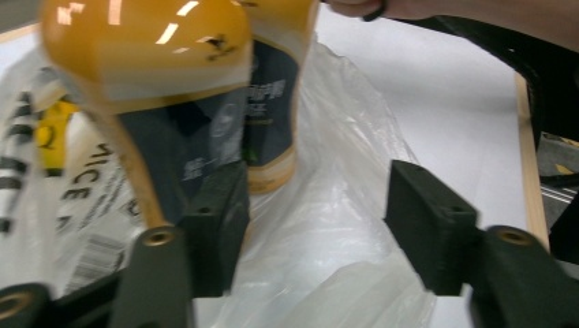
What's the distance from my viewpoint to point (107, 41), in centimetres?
Approx. 7.0 centimetres.

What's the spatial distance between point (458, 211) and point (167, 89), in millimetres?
Approx. 82 millimetres.

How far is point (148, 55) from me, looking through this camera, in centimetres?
Approx. 7.4 centimetres.

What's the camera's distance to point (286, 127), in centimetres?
Approx. 17.2 centimetres.

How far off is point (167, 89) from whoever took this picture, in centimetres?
Approx. 8.1 centimetres.

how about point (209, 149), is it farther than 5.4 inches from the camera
Nope.

